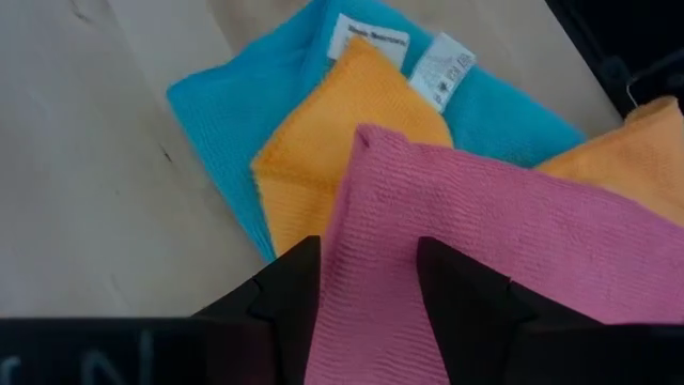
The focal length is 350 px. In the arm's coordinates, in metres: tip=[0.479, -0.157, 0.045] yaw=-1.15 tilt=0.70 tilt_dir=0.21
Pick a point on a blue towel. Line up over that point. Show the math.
Blue towel: at (231, 107)
Where the gripper would land: (376, 256)
Gap right in the image ≈ -0.055 m
Gap up in the image ≈ 0.065 m
Image right, in the arm's axes = (cos(yaw), sin(yaw)) = (cos(-1.15), sin(-1.15)) = (0.408, -0.913)
Image up, in the arm's axes = (-sin(yaw), cos(yaw)) = (0.913, 0.408)
Move = gap right · image right + gap up · image up = -0.055 · (0.408, -0.913) + 0.065 · (0.913, 0.408) = (0.037, 0.077) m
Target = tip + move = (0.479, -0.157) + (0.037, 0.077) = (0.516, -0.080) m
Distance to move = √(0.037² + 0.077²) = 0.085 m
Lined up to begin with (within 0.02 m)? 0.085 ≥ 0.02, so no
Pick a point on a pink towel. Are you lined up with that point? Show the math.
Pink towel: at (502, 246)
Where the gripper would land: (376, 256)
Gap right in the image ≈ 0.042 m
Gap up in the image ≈ 0.004 m
Image right, in the arm's axes = (cos(yaw), sin(yaw)) = (cos(-1.15), sin(-1.15)) = (0.408, -0.913)
Image up, in the arm's axes = (-sin(yaw), cos(yaw)) = (0.913, 0.408)
Move = gap right · image right + gap up · image up = 0.042 · (0.408, -0.913) + 0.004 · (0.913, 0.408) = (0.021, -0.037) m
Target = tip + move = (0.479, -0.157) + (0.021, -0.037) = (0.500, -0.194) m
Distance to move = √(0.021² + (-0.037)²) = 0.043 m
Lined up (within 0.02 m)? 0.043 ≥ 0.02, so no
